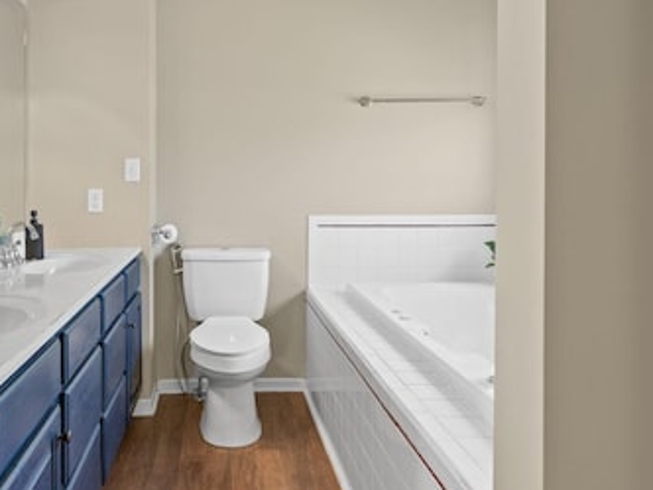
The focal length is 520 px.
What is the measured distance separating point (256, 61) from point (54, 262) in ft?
4.77

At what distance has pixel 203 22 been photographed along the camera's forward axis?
2.55 m

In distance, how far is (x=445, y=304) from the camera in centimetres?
279

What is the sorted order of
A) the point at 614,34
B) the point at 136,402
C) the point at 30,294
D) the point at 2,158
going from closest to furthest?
the point at 614,34 < the point at 30,294 < the point at 2,158 < the point at 136,402

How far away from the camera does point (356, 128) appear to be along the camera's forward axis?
9.26ft

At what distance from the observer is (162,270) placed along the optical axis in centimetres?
268

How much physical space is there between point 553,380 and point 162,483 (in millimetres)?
1696

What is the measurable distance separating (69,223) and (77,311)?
1135 millimetres

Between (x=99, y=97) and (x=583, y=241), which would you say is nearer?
(x=583, y=241)

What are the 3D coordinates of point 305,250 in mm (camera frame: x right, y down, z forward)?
(-137, 21, 2844)

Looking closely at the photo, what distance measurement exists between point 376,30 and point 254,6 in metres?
0.67

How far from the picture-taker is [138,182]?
93.7 inches

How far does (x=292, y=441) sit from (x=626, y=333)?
6.14 feet

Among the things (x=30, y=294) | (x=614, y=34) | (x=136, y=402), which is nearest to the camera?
(x=614, y=34)

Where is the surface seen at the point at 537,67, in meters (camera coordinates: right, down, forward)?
(0.26, -0.23, 0.70)

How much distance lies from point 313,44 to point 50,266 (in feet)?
5.73

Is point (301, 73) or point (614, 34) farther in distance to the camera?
point (301, 73)

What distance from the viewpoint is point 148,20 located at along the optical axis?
2.30 metres

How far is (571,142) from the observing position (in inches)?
27.9

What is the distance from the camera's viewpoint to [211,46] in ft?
8.48

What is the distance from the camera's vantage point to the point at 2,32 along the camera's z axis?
1937mm

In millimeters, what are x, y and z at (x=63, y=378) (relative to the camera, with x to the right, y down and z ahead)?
(-697, 353, 1308)

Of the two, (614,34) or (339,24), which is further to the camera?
(339,24)
